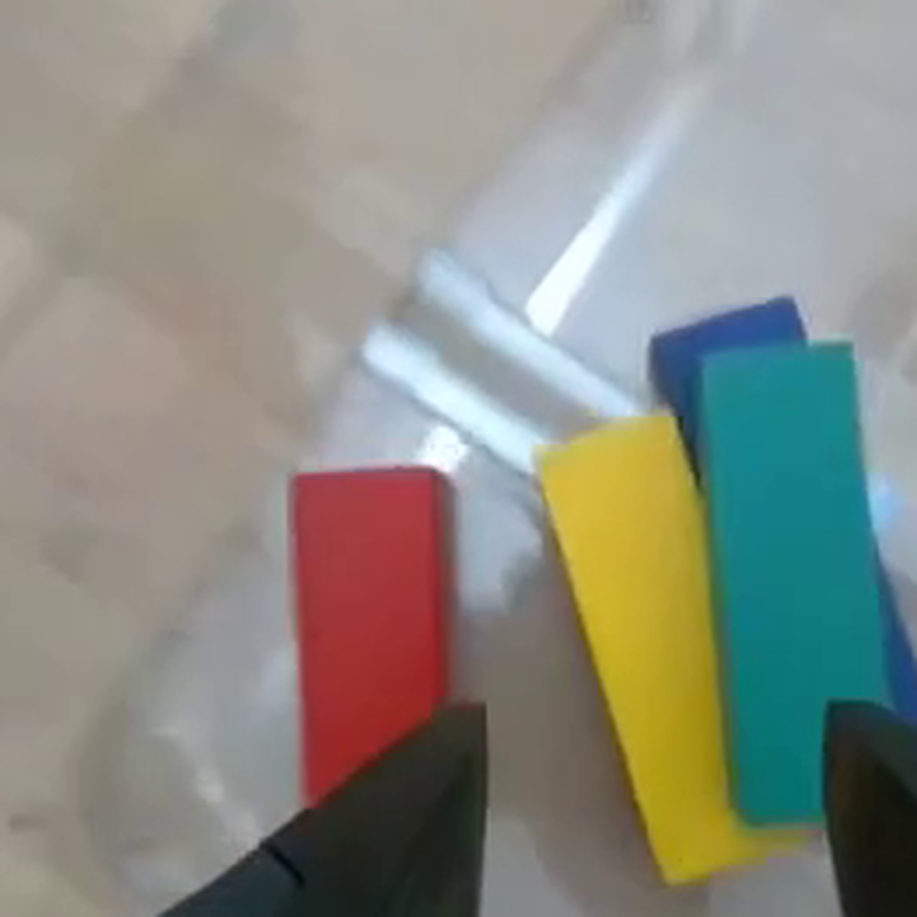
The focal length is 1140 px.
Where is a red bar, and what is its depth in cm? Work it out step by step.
Pixel: (376, 589)
Edge pixels: (299, 637), (450, 631)
Apparent span = √((450 − 299)² + (637 − 631)²) = 151 px
Real span ≈ 2.5 cm
Distance = focal length × real span ÷ apparent span = 1140 × 2.5 ÷ 151 = 18.9 cm
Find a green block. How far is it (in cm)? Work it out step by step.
Pixel: (778, 407)
Edge pixels: (773, 348), (816, 822)
Apparent span = √((816 − 773)² + (822 − 348)²) = 476 px
Real span ≈ 7.5 cm
Distance = focal length × real span ÷ apparent span = 1140 × 7.5 ÷ 476 = 18.0 cm
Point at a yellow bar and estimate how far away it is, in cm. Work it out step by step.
Pixel: (617, 474)
Edge pixels: (598, 428), (734, 863)
Apparent span = √((734 − 598)² + (863 − 428)²) = 456 px
Real span ≈ 7.5 cm
Distance = focal length × real span ÷ apparent span = 1140 × 7.5 ÷ 456 = 18.8 cm
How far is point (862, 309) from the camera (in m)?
0.21
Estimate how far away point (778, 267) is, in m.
0.21
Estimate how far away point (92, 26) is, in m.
0.22
